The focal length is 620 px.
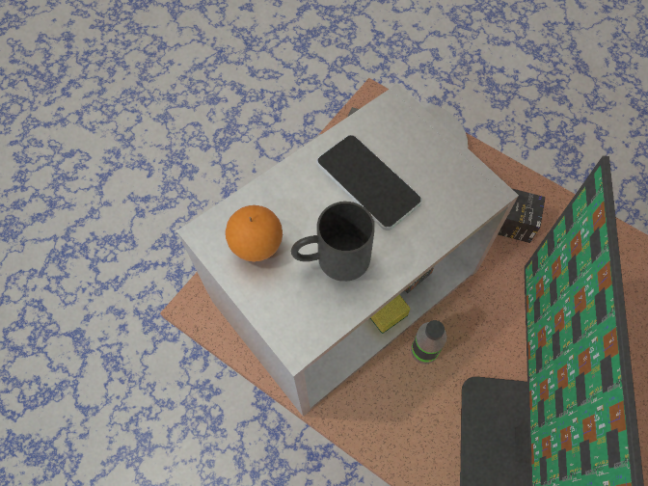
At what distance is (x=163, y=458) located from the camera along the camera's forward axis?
1.629 meters

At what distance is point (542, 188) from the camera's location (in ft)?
4.106

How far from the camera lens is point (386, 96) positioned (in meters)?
0.993

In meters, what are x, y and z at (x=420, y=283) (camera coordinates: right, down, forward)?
(0.181, 0.075, 1.148)

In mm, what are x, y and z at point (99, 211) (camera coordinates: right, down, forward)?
(-695, -97, 1948)

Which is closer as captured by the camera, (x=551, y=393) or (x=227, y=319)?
(x=551, y=393)

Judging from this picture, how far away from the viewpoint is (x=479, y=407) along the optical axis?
1.054m

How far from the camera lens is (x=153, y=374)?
1.725 meters

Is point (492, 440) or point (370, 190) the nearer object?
point (370, 190)

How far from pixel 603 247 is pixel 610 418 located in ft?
0.631

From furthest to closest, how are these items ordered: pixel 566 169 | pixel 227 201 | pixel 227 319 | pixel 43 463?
1. pixel 566 169
2. pixel 43 463
3. pixel 227 319
4. pixel 227 201

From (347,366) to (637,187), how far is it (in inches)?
54.23

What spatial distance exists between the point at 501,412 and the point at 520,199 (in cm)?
39.7

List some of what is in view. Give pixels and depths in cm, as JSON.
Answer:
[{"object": "bottle", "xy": [428, 342], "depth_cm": 100.8}, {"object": "phone", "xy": [369, 181], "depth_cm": 91.5}, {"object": "mug", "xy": [341, 234], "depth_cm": 88.3}]

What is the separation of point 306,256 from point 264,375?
1.122 ft

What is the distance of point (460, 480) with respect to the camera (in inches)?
39.68

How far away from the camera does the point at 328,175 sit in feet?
3.032

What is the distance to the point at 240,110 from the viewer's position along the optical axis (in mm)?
2112
